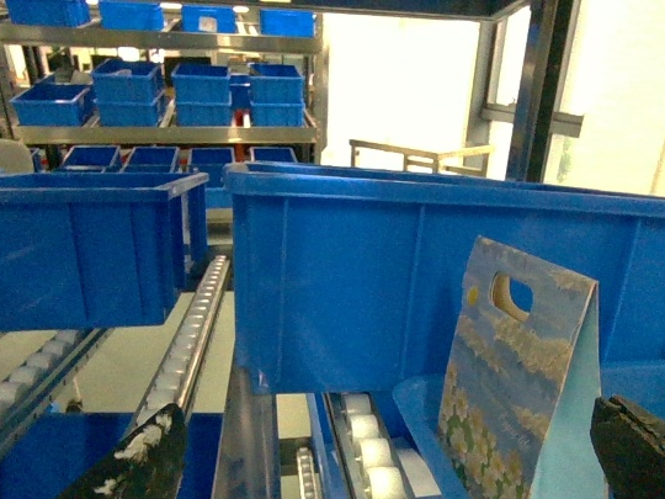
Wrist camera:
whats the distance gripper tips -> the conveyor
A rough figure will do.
I estimate 10 inches.
